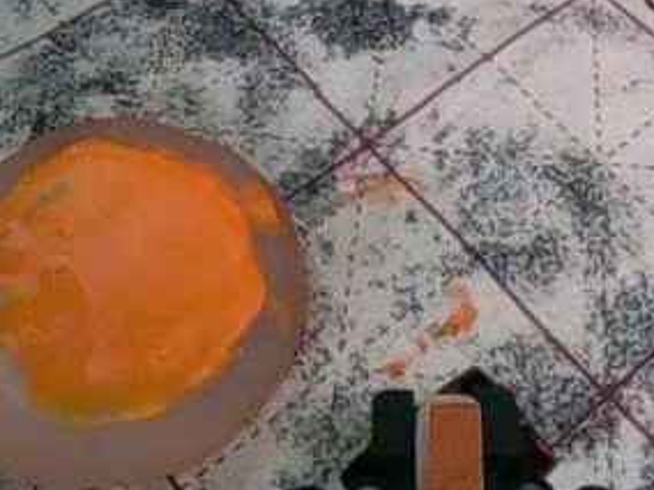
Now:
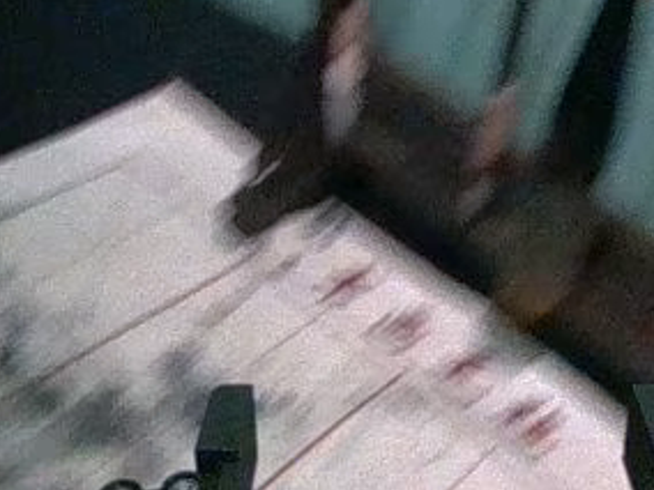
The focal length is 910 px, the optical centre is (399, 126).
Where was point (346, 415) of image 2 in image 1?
[517, 33]
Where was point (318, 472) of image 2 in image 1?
[483, 96]
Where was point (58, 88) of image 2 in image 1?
out of view
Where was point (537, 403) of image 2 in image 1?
out of view
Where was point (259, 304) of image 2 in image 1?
out of view
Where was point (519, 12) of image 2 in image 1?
out of view
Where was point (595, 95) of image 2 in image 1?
out of view
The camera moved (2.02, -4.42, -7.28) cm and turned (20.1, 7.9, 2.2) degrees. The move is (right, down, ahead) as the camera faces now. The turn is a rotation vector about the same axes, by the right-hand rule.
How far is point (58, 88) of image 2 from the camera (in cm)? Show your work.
Same point in image 1: out of view, so can't triangulate
Depth ≈ 53.4 cm
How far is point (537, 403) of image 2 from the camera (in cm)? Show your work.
Same point in image 1: out of view, so can't triangulate
Depth ≈ 38.3 cm
